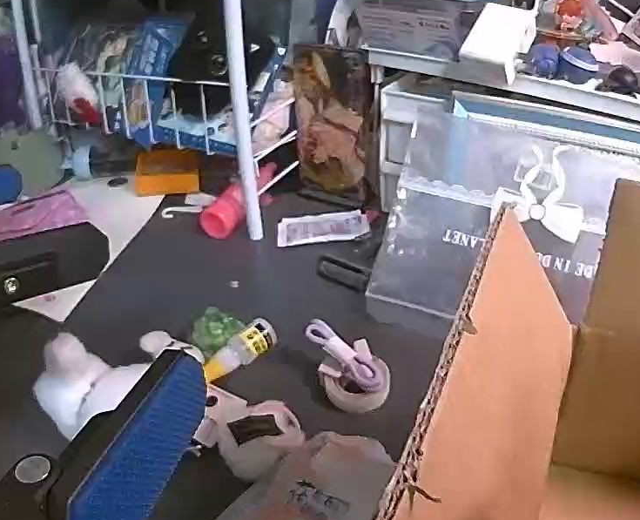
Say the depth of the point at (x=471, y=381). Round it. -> Close to 0.14 m.
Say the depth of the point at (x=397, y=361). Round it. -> Close to 0.36 m.
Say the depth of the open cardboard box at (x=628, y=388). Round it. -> Close to 0.23 m.
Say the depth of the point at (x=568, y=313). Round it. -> Close to 0.34 m.
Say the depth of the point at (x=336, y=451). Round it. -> Close to 0.29 m.
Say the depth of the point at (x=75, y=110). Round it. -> Close to 0.52 m.
